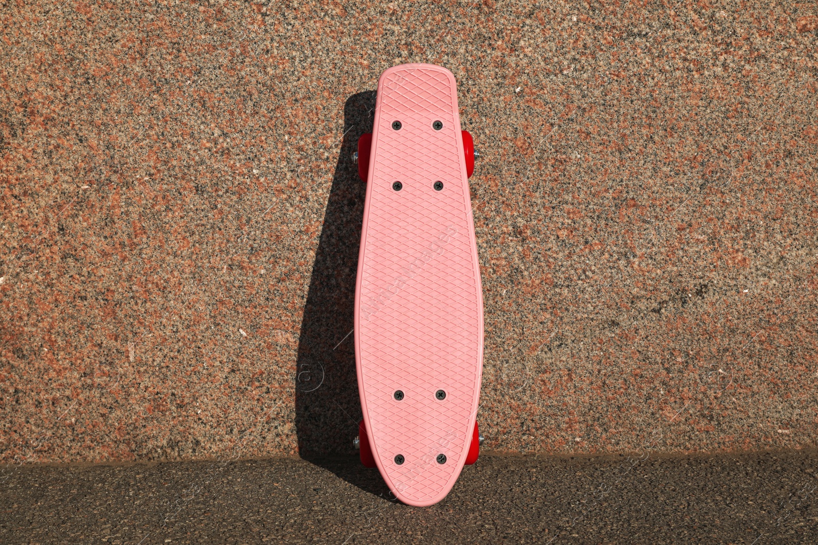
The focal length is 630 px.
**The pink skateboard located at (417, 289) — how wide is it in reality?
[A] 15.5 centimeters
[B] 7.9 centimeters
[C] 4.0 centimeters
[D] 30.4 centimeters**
[A] 15.5 centimeters

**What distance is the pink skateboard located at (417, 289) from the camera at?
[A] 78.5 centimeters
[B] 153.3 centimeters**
[A] 78.5 centimeters

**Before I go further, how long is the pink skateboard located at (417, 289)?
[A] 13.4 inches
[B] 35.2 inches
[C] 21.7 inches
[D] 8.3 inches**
[C] 21.7 inches

